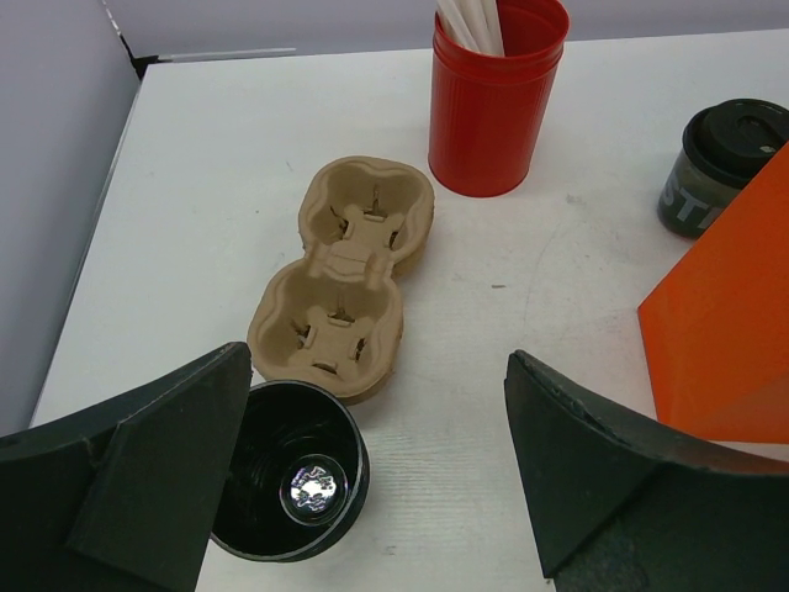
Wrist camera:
If a pointer moved straight across the picture from left to right, would it pass the black lid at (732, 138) before the red cup?
(a) yes (b) no
=> b
Going straight to the black lid from the red cup, does the wrist move toward the image's left or right side?
(a) right (b) left
=> a
